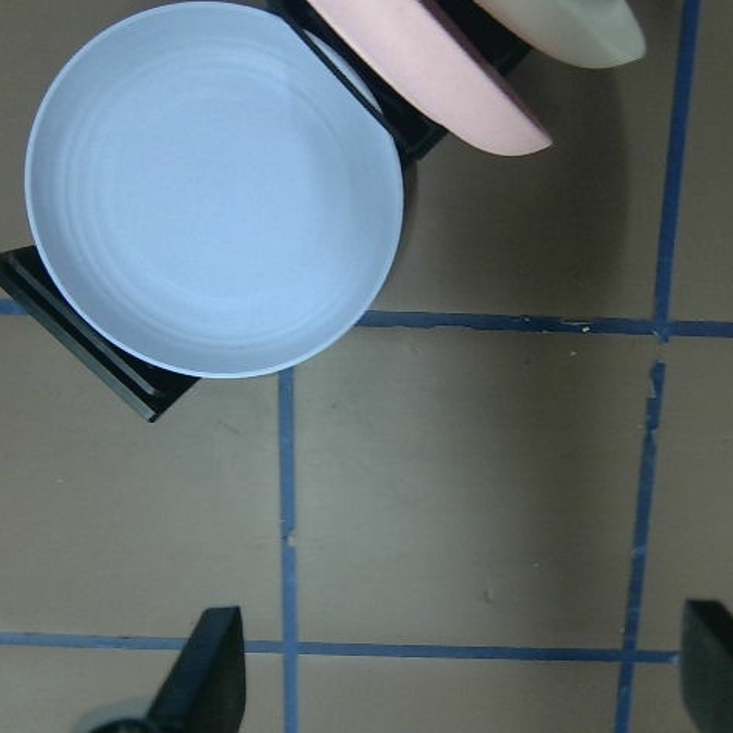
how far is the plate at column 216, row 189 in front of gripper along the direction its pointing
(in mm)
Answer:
Approximately 281mm
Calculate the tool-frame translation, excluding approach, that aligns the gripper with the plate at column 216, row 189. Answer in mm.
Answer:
Left: 124mm and up: 131mm
